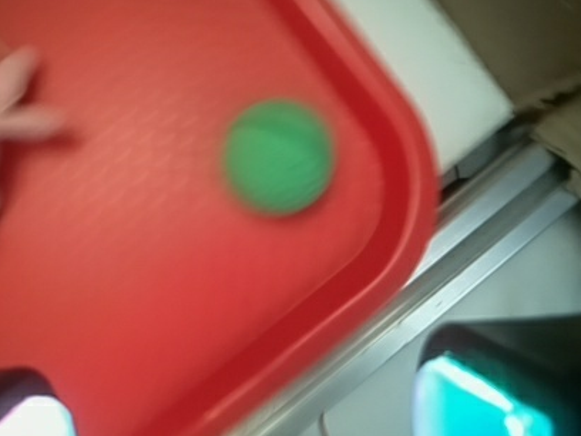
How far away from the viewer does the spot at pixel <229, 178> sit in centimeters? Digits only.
17.8
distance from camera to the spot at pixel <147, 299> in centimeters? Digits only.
18.4
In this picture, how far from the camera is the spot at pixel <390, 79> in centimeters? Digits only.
18.1
